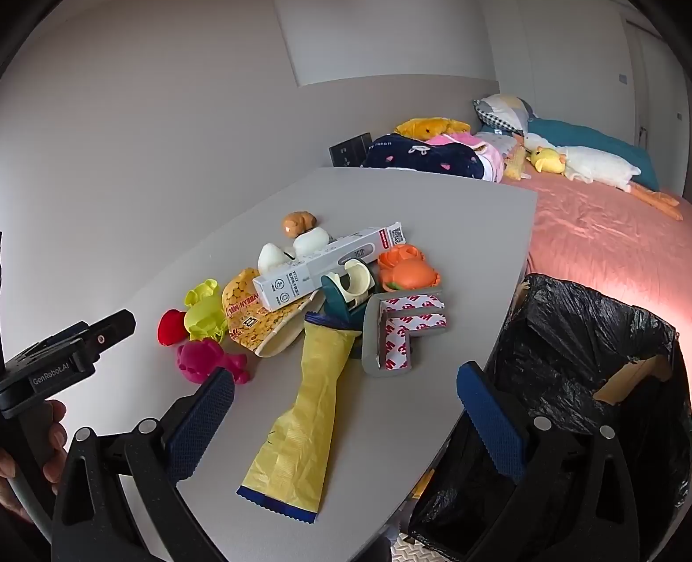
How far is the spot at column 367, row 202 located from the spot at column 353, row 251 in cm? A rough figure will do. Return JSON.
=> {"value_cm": 18}
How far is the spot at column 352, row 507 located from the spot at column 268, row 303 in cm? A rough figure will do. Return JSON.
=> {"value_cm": 16}
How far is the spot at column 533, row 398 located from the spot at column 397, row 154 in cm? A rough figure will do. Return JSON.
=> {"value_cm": 60}
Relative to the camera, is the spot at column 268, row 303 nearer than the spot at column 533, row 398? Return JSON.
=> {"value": true}
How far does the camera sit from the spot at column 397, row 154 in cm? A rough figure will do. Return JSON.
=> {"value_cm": 60}
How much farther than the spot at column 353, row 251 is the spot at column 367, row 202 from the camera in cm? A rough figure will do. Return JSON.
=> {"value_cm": 15}
